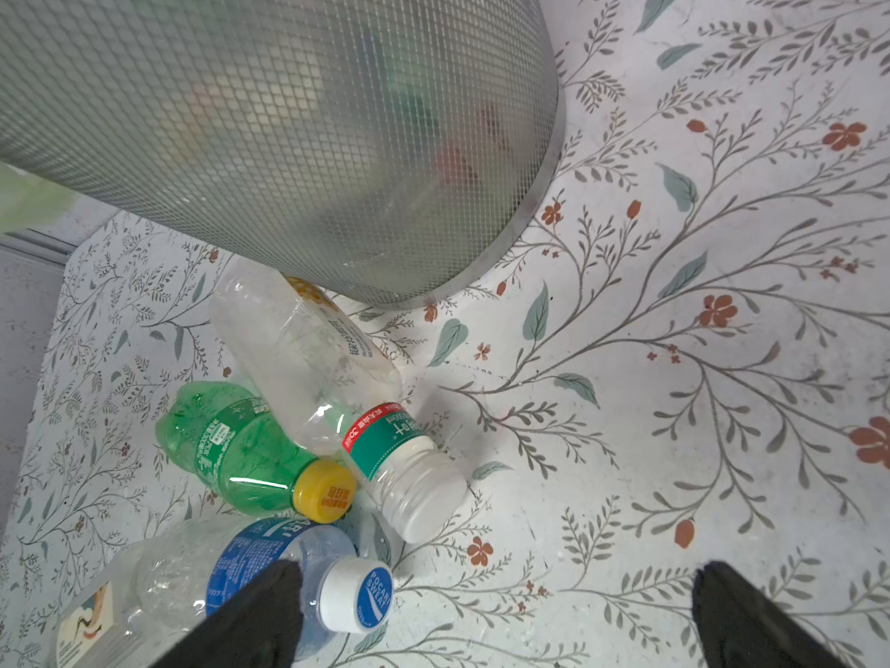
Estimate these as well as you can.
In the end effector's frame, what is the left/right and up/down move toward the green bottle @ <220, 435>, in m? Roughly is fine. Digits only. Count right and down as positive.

(-0.17, 0.07)

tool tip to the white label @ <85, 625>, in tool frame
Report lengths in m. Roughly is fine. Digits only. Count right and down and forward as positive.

(-0.26, 0.18, 0.10)

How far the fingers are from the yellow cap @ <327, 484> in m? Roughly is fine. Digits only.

0.16

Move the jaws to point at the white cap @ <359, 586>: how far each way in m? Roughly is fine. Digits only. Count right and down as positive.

(-0.07, 0.10)

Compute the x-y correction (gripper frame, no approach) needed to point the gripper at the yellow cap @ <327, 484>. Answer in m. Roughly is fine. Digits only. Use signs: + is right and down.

(-0.09, 0.08)

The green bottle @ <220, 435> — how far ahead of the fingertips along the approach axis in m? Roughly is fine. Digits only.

0.14

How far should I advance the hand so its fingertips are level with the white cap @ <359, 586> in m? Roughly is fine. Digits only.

0.07

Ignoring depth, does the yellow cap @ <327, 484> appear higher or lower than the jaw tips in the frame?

higher

